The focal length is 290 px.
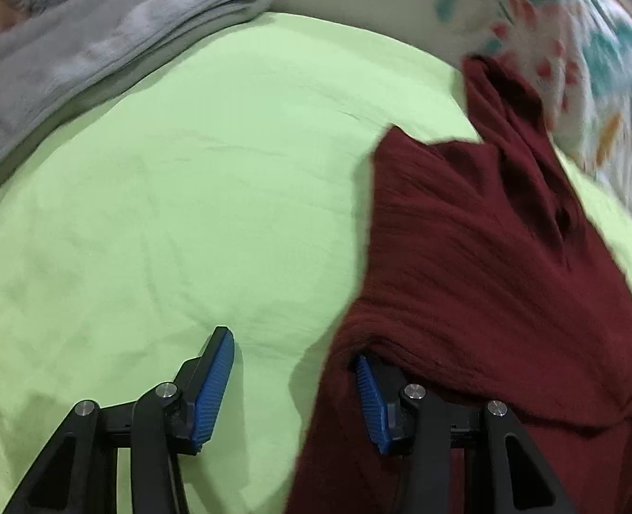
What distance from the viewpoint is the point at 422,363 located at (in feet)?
0.36

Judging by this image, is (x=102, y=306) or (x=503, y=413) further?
(x=102, y=306)

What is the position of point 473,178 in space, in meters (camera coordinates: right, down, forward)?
(0.124, -0.060, 0.197)

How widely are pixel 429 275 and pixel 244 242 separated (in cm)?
9.8

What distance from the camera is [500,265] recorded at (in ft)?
0.49

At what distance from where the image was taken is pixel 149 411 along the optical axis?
6.1 cm

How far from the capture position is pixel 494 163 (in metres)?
0.21

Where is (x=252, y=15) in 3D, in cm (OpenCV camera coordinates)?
(-8.2, -34.9, 30.5)

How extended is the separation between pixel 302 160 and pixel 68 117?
231 mm

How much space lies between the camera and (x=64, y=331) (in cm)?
10.1

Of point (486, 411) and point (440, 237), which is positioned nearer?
point (486, 411)

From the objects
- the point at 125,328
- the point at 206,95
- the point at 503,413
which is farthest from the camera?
the point at 206,95

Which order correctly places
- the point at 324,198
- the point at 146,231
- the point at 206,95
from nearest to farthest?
the point at 146,231, the point at 324,198, the point at 206,95

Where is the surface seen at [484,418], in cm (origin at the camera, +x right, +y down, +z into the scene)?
(5.1, 4.6, 6.5)

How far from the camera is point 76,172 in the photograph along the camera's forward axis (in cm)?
15.3

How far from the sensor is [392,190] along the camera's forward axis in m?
0.17

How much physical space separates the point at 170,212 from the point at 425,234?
0.14 meters

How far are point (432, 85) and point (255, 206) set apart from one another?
11.43 inches

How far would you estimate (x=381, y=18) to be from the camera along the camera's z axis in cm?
31.8

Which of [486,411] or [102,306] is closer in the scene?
[486,411]

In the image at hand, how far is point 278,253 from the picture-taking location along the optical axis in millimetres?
153

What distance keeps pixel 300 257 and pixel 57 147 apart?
229 millimetres

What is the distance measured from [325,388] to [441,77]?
0.39 m
